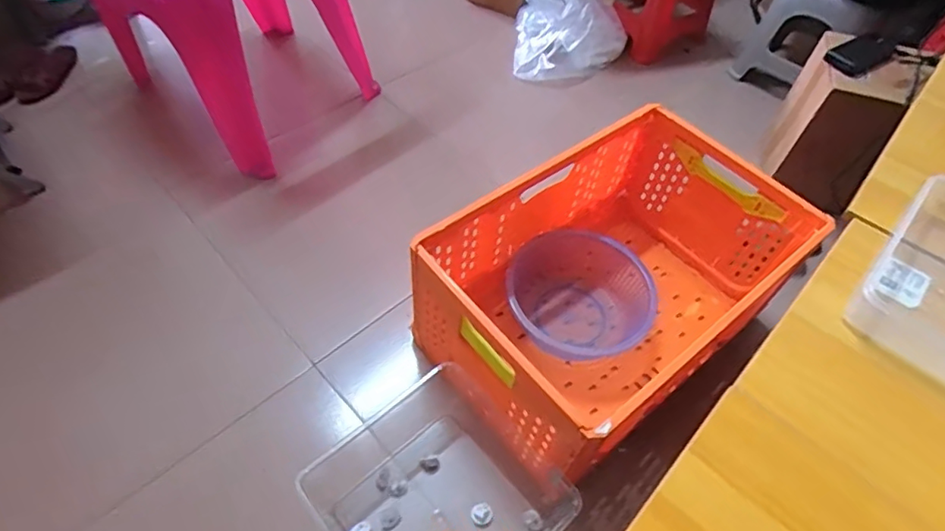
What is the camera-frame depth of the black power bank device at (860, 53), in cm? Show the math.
Edges: (834, 68), (891, 41)
Physical size across the line of sight ~ 13.8 cm
Size in the image = sqrt((891 - 834)**2 + (68 - 41)**2) = 63 px
Focal length ~ 550 px
Depth = focal length * physical size / size in the image = 550 * 13.8 / 63 = 120.5 cm
